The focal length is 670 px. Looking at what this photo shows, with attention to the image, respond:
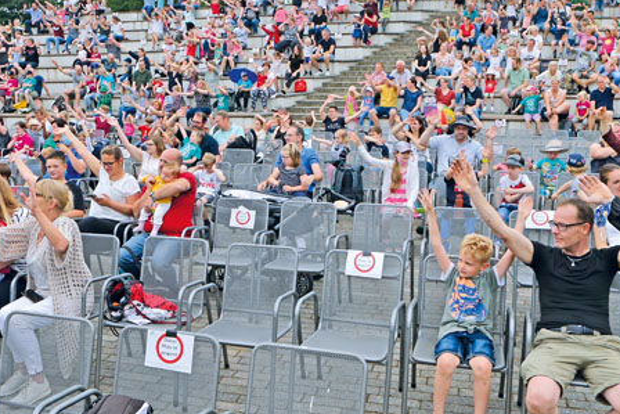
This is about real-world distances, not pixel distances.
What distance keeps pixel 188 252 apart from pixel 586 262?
9.42 ft

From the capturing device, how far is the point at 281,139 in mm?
10689

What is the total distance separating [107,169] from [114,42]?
16134mm

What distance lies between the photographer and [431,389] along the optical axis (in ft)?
16.2

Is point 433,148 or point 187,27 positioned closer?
point 433,148

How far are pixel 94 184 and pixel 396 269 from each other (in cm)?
726

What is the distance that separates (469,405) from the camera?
470cm

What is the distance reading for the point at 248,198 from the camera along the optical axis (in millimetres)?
7057

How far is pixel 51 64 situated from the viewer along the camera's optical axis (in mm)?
22593

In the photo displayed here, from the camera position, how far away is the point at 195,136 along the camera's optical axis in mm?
8671

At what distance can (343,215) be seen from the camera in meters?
10.2

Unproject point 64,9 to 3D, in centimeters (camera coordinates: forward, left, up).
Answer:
(2680, 1010, 814)

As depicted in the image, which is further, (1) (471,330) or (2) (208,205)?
(2) (208,205)

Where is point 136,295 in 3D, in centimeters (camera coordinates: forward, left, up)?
(510, 133, -68)

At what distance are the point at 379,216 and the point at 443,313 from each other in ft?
6.03

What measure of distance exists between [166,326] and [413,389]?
6.11 feet

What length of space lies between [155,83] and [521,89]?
848 cm

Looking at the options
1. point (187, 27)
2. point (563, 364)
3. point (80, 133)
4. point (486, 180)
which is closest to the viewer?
point (563, 364)

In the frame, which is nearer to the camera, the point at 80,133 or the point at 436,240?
the point at 436,240

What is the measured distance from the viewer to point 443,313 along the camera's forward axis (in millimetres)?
4646

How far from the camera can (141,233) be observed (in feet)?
21.5

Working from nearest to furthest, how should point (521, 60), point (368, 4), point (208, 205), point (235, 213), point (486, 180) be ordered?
point (235, 213), point (208, 205), point (486, 180), point (521, 60), point (368, 4)

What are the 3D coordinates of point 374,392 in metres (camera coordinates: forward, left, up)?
(4.81, -0.45, -1.31)
